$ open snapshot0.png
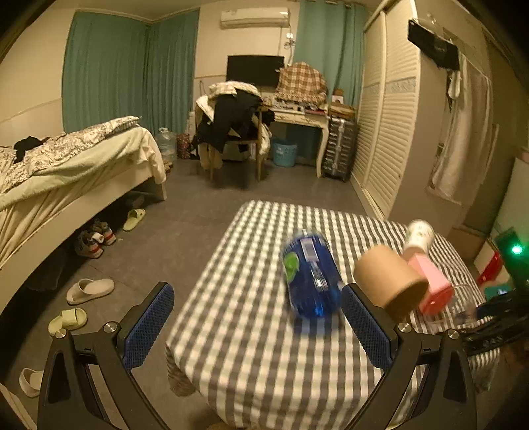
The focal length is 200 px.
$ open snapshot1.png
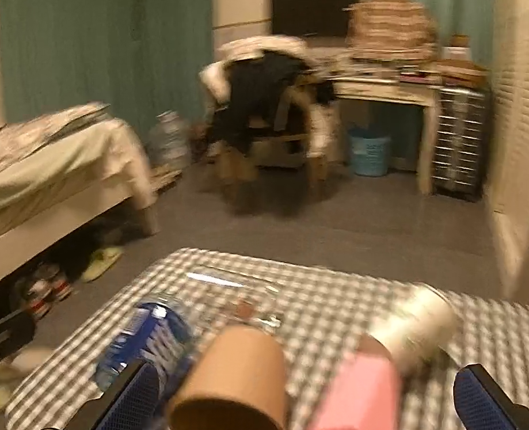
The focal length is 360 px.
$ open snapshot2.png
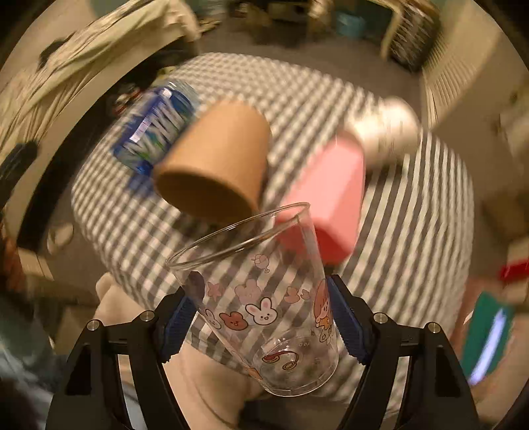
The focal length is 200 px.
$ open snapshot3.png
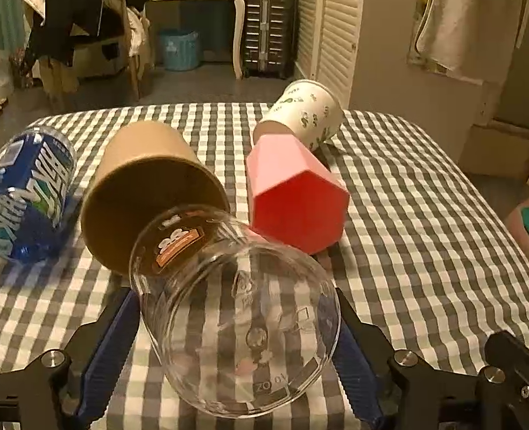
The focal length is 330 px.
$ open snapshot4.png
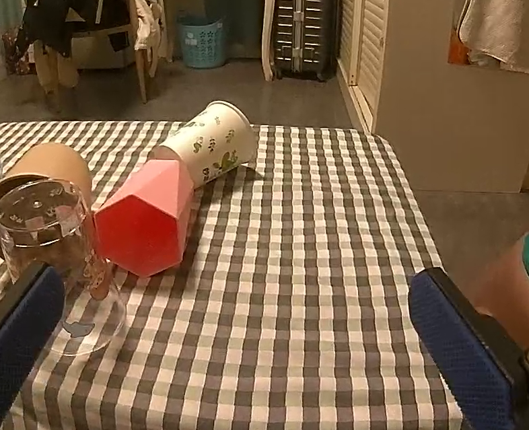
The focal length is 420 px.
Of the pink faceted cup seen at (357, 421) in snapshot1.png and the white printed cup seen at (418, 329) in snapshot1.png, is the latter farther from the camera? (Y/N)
Y
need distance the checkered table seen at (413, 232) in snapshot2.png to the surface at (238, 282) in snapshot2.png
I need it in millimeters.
approximately 218mm
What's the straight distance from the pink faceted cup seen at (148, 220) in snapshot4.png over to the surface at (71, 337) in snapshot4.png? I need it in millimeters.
approximately 94mm
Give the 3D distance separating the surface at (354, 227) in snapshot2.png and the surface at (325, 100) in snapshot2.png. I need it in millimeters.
approximately 210mm
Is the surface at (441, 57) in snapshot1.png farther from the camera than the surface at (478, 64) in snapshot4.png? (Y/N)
Y
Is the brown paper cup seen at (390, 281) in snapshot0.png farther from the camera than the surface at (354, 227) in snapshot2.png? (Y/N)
Y
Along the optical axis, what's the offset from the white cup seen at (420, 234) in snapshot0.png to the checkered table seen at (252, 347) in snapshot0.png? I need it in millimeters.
approximately -97mm
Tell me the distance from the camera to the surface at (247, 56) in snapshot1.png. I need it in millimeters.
approximately 1472mm
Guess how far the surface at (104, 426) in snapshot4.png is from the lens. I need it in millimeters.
approximately 204mm
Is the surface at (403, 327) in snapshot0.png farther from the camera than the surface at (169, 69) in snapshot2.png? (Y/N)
N
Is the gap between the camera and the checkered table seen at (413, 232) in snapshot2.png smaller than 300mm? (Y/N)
Y
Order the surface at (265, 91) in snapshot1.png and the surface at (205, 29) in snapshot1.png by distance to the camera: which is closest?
the surface at (265, 91) in snapshot1.png
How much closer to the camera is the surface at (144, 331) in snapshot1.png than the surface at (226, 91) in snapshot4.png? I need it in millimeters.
1806mm
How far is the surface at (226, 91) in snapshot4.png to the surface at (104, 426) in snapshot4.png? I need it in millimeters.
approximately 2046mm
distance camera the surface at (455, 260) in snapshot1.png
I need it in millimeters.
approximately 1376mm
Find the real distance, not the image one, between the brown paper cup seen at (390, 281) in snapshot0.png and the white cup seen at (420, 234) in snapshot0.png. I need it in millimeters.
approximately 191mm
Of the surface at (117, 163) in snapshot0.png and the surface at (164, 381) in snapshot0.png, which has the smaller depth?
the surface at (164, 381) in snapshot0.png
